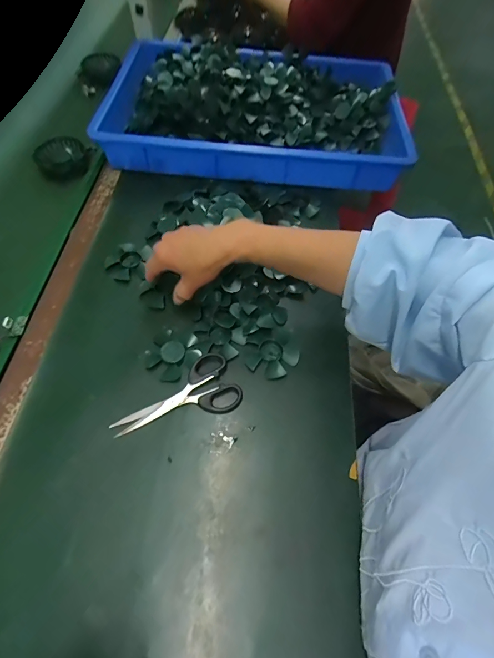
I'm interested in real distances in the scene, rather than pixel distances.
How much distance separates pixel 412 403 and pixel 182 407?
619 millimetres

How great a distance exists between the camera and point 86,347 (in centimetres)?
44.0

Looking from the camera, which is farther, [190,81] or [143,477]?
[190,81]

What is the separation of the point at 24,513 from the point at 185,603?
187mm

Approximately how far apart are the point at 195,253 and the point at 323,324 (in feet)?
0.699

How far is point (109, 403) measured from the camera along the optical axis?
16.46 inches

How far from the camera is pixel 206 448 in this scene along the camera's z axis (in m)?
0.396

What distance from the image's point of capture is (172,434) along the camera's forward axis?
0.402 metres

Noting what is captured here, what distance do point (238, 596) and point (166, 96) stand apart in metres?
0.794

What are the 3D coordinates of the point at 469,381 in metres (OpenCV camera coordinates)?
(0.167, 0.039, 0.258)

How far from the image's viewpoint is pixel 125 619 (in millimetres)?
320

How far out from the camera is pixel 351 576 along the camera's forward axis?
331 millimetres

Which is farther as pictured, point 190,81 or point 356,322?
point 190,81

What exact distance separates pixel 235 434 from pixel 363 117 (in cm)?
70.0

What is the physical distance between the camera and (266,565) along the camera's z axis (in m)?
0.340

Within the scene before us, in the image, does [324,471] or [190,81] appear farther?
[190,81]

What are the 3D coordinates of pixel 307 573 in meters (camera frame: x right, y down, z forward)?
(0.060, 0.241, 0.336)

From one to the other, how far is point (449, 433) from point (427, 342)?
4.23 inches

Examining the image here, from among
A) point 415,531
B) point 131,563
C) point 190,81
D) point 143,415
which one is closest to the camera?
point 415,531

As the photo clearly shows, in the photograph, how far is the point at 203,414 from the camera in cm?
41.2

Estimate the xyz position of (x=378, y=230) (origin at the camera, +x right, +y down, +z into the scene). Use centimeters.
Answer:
(13.6, -10.1, 35.2)

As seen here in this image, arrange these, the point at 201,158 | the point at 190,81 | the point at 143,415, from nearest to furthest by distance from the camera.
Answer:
the point at 143,415
the point at 201,158
the point at 190,81

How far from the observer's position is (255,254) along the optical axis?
1.234 ft
